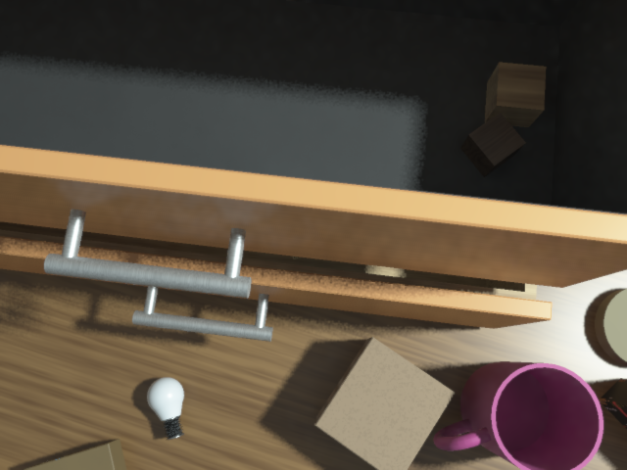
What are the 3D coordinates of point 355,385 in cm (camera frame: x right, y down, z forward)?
(3.3, 11.8, 47.6)

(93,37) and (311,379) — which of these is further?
(311,379)

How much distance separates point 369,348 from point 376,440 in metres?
0.070

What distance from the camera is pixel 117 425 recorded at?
54.0 cm

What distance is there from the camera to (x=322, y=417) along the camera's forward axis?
47.2cm

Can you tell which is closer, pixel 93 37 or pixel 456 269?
pixel 456 269

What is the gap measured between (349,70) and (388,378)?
236 millimetres

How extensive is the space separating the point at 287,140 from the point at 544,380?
30.4 centimetres

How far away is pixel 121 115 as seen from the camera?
1.354 ft

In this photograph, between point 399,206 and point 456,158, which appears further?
point 456,158

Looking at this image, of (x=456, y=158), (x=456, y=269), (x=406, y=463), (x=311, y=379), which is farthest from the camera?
(x=311, y=379)

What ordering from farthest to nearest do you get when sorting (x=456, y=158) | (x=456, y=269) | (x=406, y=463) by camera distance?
(x=406, y=463)
(x=456, y=158)
(x=456, y=269)

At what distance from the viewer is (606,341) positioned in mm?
528

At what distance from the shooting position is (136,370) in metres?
0.549

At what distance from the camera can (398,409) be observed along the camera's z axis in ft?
1.546

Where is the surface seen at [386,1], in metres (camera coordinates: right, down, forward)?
(0.050, -0.159, 0.413)

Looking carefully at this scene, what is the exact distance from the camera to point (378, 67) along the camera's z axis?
0.415 metres

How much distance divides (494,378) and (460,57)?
0.241 metres

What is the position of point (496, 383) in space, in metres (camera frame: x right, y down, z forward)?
(0.136, 0.111, 0.453)

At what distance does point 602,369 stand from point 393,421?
208mm

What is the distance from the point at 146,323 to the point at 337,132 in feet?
0.685

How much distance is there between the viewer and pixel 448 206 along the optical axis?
252 millimetres

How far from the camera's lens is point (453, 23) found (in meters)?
0.420
